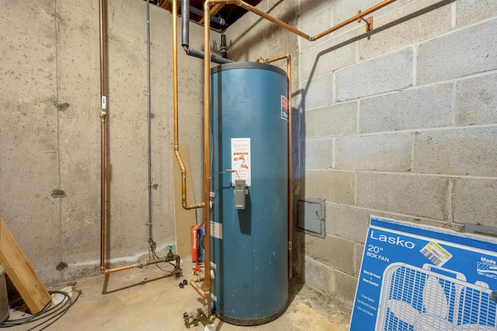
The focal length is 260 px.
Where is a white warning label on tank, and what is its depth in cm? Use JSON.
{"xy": [241, 160], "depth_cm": 135.6}
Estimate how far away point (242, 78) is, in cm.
134.4
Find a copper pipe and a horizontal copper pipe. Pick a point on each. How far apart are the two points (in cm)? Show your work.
Copper pipe: at (290, 155), depth ~ 160.7 cm
Horizontal copper pipe: at (144, 264), depth ~ 181.6 cm
Offset across the image ~ 122.2 cm
Depth offset = 181.6 - 160.7 = 20.9 cm
Straight-line distance = sqrt(offset across the image**2 + depth offset**2) = sqrt(122.2**2 + 20.9**2) = 124.0 cm
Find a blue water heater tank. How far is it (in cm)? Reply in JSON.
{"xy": [252, 202], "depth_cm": 136.6}
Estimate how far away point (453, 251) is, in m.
1.140
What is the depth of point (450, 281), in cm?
111.4
